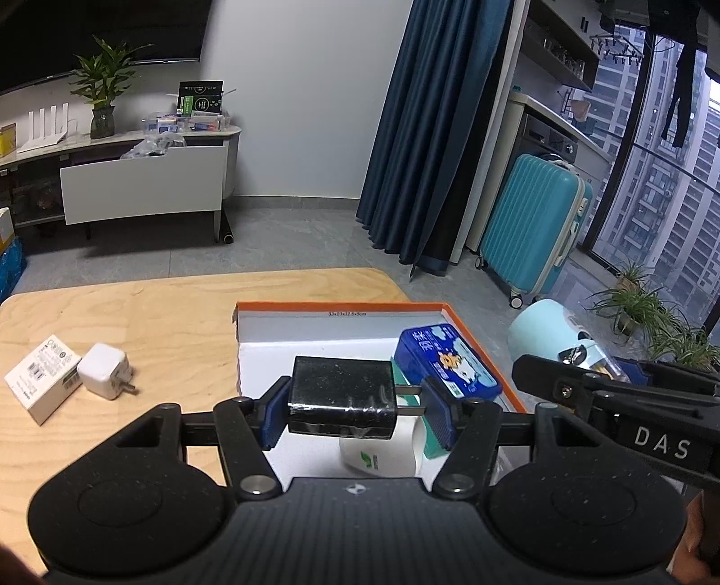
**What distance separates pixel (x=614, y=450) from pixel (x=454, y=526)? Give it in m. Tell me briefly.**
Straight-line distance, pixel (x=614, y=450) to pixel (x=454, y=526): 0.043 m.

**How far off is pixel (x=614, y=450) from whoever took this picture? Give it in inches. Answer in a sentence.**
The camera is separated from pixel (x=614, y=450) by 2.1 in.

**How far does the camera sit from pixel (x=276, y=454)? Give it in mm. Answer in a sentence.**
The distance from the camera to pixel (x=276, y=454) is 223 mm.

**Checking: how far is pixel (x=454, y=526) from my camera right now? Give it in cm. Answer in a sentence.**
The estimated depth of pixel (x=454, y=526) from the camera is 4.6 cm.

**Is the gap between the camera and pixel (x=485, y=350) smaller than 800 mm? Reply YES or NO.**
NO

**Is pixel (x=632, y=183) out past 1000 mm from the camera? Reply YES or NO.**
YES

